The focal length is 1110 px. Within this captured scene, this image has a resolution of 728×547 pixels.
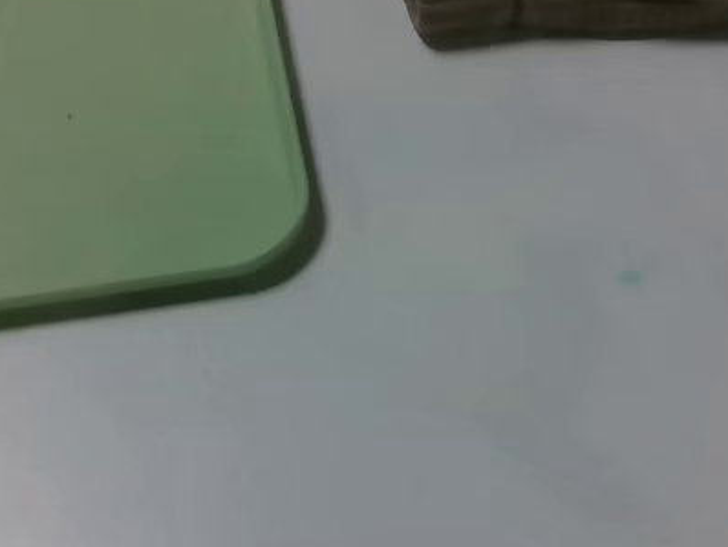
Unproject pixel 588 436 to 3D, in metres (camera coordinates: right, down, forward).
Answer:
(0.074, 0.054, 0.367)

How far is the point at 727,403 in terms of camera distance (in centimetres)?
37.5

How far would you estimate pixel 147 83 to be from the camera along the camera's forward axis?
0.434 meters

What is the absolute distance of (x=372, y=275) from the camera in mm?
398

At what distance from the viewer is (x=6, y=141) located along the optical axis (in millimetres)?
418

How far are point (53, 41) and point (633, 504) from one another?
11.00 inches

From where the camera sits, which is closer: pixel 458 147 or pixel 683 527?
pixel 683 527

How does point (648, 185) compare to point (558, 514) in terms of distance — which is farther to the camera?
point (648, 185)

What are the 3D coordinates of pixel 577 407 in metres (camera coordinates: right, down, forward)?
(0.072, 0.045, 0.372)

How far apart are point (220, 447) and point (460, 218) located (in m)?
0.123

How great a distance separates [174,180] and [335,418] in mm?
111

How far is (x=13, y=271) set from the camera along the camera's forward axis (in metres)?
0.389

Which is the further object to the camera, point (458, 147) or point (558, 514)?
point (458, 147)

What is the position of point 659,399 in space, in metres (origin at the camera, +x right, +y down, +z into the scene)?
(0.100, 0.043, 0.374)

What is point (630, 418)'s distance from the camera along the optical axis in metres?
0.370

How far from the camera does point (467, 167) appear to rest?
1.390 feet

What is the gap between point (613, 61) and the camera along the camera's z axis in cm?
45.3

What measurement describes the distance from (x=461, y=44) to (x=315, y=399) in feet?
0.555

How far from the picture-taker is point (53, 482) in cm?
35.5

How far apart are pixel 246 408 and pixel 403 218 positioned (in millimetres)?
94

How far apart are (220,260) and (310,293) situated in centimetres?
3.4
